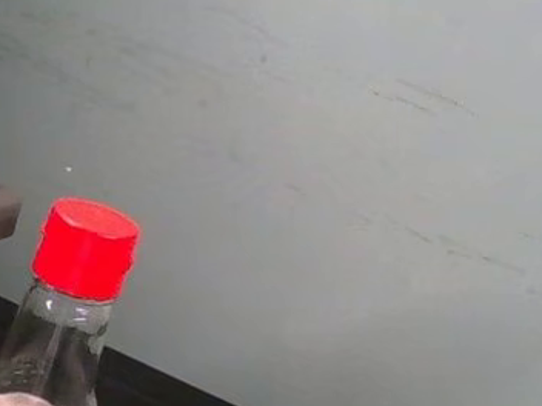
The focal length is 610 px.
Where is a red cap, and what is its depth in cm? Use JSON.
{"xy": [85, 254], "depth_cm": 18.7}
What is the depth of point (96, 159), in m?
0.76
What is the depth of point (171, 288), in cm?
78.9
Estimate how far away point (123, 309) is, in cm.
81.1
